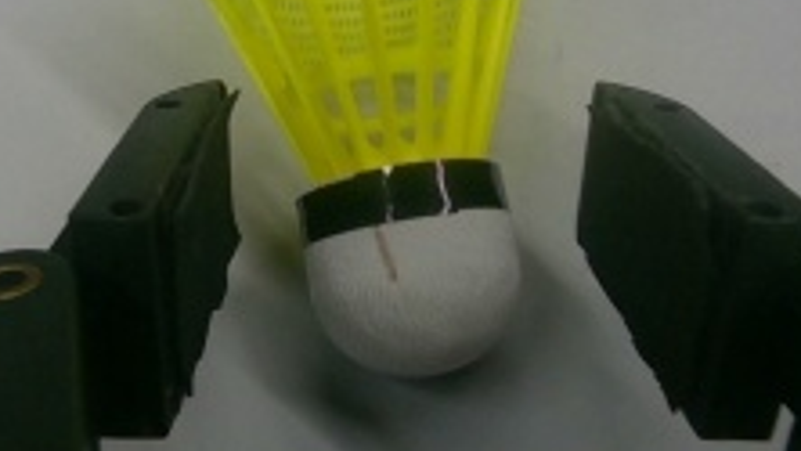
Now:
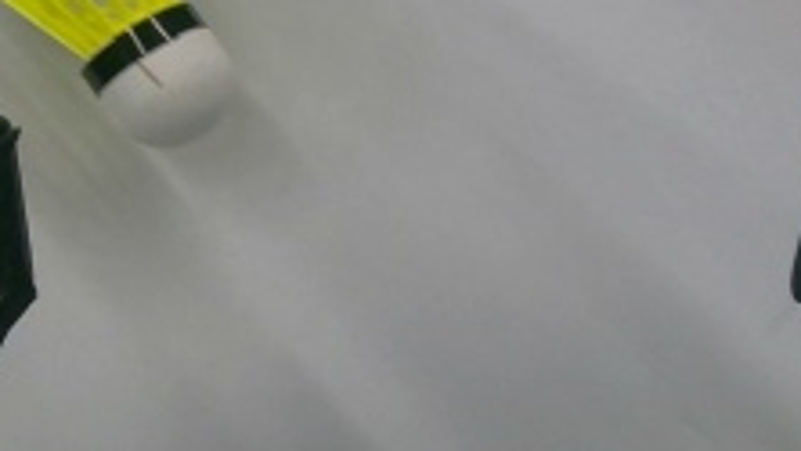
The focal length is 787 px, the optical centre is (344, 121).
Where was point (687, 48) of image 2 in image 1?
out of view
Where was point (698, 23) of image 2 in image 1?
out of view
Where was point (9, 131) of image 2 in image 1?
on the gripper
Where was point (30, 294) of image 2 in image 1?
on the gripper
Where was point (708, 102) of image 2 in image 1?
out of view
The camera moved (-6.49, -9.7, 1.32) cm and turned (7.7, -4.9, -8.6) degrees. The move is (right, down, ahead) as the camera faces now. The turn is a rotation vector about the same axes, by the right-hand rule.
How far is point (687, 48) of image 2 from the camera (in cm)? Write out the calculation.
In image 1: out of view, so can't triangulate
Depth ≈ 21.7 cm
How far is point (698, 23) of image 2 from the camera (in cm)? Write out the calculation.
In image 1: out of view, so can't triangulate
Depth ≈ 22.3 cm
